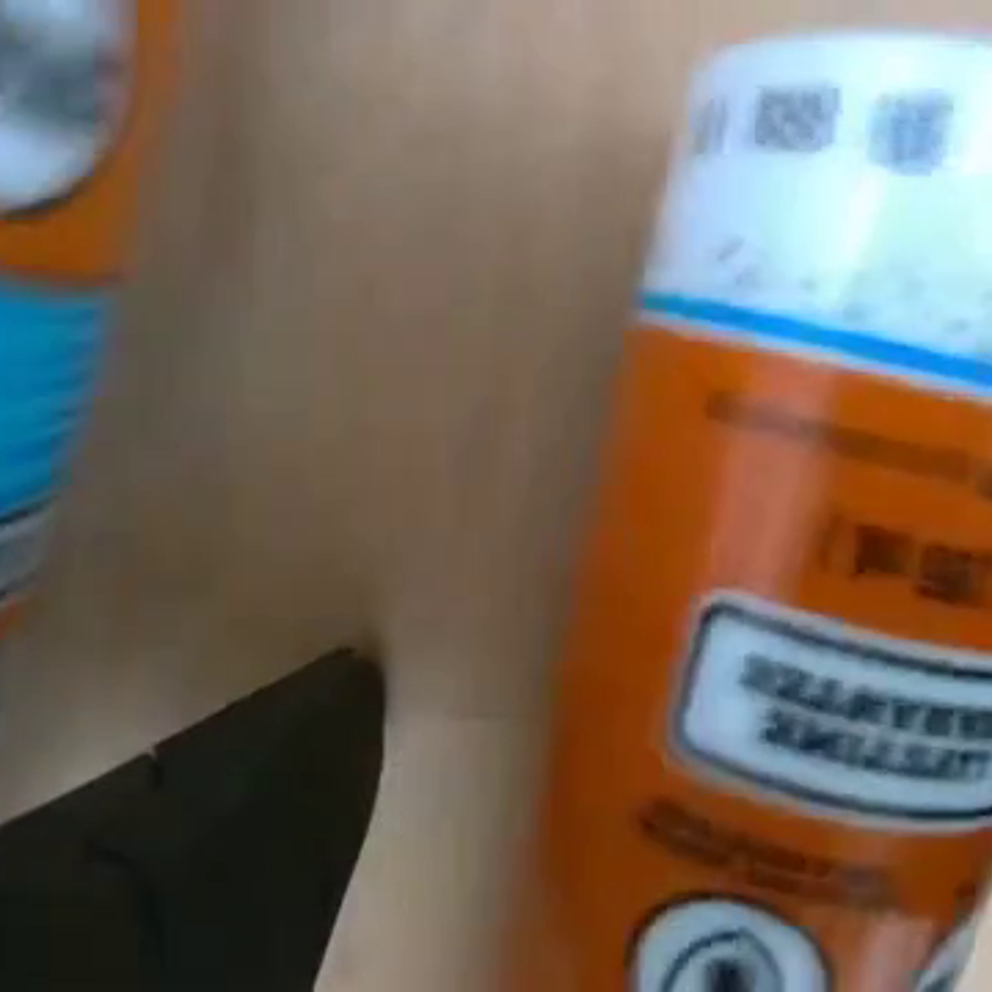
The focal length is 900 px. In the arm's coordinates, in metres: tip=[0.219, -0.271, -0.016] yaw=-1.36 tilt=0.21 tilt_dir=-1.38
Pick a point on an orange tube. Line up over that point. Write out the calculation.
Orange tube: pixel (855, 635)
Where the gripper would land: (668, 660)
Error right in the image ≈ 0.003 m
Error up in the image ≈ 0.023 m
Image right, in the arm's axes = (cos(yaw), sin(yaw)) = (cos(-1.36), sin(-1.36)) = (0.209, -0.978)
Image up, in the arm's axes = (-sin(yaw), cos(yaw)) = (0.978, 0.209)
Move = error right * image right + error up * image up = 0.003 * (0.209, -0.978) + 0.023 * (0.978, 0.209) = (0.023, 0.002) m
Goal = tip + move = (0.219, -0.271) + (0.023, 0.002) = (0.242, -0.269) m
Distance to move = sqrt(0.023^2 + 0.002^2) = 0.023 m
Lined up to begin with (within 0.02 m)? 0.023 >= 0.02, so no
